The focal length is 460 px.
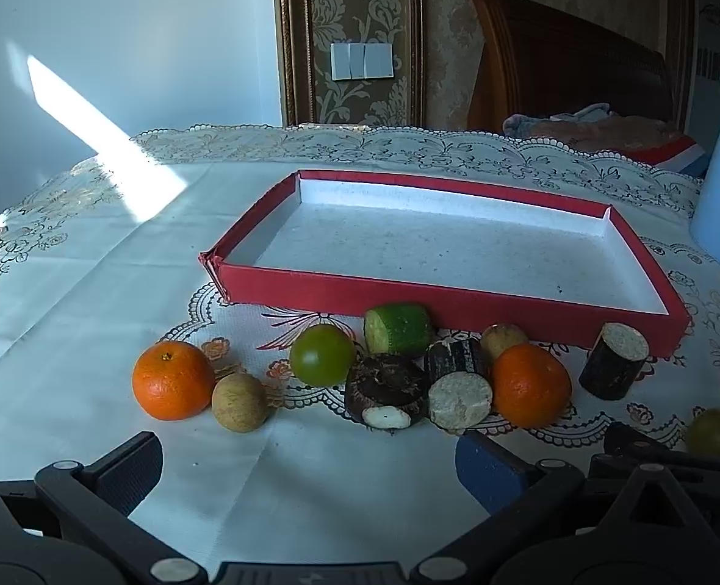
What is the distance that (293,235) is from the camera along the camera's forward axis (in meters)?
0.384

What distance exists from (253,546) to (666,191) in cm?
72.3

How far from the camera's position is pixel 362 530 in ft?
0.552

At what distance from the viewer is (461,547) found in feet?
0.213

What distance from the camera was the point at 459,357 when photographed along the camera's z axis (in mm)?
216

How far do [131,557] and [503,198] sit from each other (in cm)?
41.9

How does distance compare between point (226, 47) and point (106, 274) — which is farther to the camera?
point (226, 47)

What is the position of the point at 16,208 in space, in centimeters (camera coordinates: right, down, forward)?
(-45.9, -12.5, 48.4)

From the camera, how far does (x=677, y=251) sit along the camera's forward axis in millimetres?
401

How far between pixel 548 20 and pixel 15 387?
1.703 meters

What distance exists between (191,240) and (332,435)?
0.800 feet

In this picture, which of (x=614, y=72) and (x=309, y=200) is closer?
(x=309, y=200)

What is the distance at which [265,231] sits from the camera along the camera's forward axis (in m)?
0.370

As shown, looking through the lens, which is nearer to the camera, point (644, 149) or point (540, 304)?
point (540, 304)

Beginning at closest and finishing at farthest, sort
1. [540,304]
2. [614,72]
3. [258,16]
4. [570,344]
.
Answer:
[540,304]
[570,344]
[258,16]
[614,72]

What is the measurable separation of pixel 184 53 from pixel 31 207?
1.703 ft

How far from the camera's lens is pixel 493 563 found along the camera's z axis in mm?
61

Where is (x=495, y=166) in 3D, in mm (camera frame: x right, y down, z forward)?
(186, -172, 587)

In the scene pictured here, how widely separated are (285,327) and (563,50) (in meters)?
1.580

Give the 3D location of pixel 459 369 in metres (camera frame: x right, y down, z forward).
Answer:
(0.047, 0.036, 0.208)

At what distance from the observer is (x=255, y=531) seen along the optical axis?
0.163 m

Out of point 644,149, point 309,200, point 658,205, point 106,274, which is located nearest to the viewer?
point 106,274

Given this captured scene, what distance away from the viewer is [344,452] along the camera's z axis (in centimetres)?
20.4
